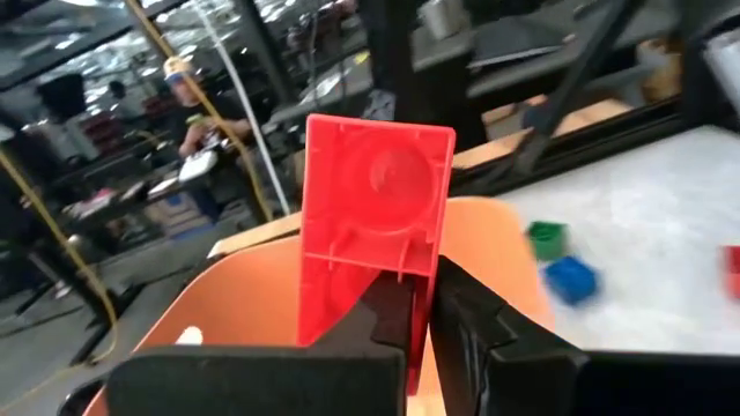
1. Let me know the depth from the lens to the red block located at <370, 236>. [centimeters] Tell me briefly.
Roughly 9.1 centimeters from the viewpoint.
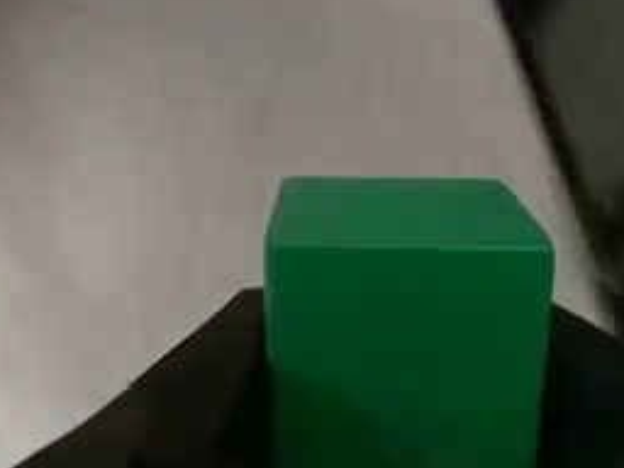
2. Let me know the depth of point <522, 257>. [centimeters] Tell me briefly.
Roughly 8.1 centimeters from the viewpoint.
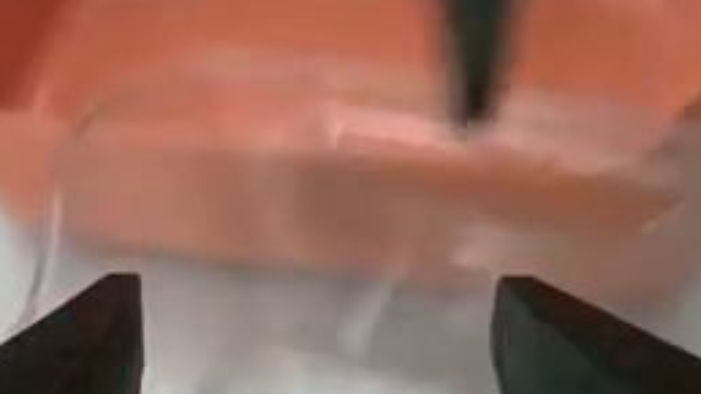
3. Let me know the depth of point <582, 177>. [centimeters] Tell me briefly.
Roughly 20.1 centimeters from the viewpoint.
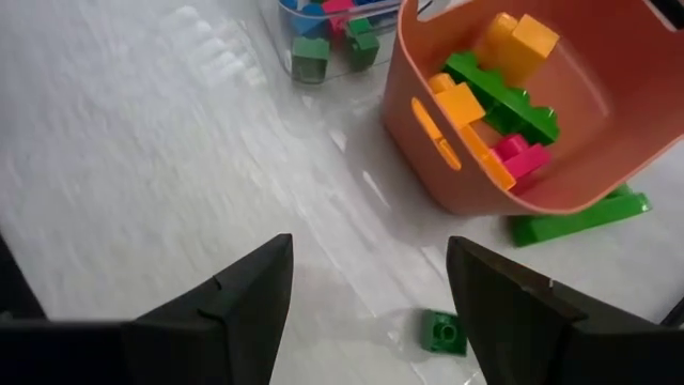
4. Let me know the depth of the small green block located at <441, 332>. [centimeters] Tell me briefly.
Roughly 28.8 centimeters from the viewpoint.
